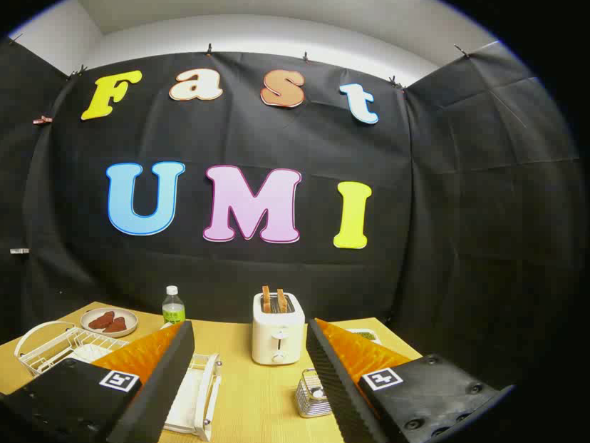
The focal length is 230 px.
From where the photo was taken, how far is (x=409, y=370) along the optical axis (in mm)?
67

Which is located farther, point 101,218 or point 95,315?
point 101,218

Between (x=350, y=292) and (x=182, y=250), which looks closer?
(x=182, y=250)

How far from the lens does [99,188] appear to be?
64.1 cm

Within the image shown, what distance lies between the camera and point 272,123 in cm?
84.7

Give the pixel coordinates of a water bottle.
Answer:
(172, 307)

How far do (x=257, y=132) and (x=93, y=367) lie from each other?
0.907m

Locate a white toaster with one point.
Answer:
(278,335)

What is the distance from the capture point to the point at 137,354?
0.250ft

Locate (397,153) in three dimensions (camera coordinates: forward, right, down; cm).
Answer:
(102.2, 51.1, -37.5)

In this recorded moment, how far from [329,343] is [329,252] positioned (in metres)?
0.778

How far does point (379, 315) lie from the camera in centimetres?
95.5

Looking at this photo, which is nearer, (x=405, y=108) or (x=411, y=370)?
(x=411, y=370)

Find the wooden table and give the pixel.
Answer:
(256, 419)

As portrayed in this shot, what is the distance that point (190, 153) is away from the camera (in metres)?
0.748

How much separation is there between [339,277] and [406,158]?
2.433 ft

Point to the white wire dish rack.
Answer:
[202, 395]

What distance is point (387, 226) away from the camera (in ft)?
3.178

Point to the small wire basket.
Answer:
[312,395]

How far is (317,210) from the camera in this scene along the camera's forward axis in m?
0.870

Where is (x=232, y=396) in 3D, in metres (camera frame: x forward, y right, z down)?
(0.333, -0.106, 0.410)

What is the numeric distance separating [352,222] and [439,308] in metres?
0.597
